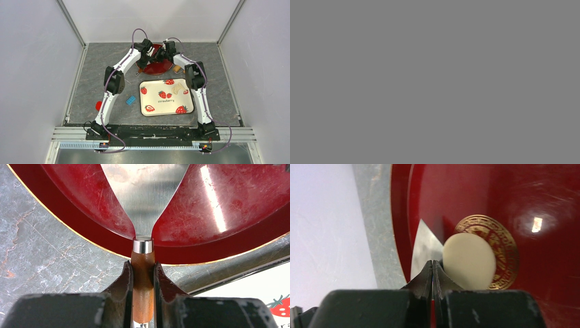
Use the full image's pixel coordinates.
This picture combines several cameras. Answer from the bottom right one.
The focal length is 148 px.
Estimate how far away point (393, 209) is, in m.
0.22
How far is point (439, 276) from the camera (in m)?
0.10
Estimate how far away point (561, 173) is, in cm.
7.6
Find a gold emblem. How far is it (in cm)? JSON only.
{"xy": [503, 249], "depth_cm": 11.3}
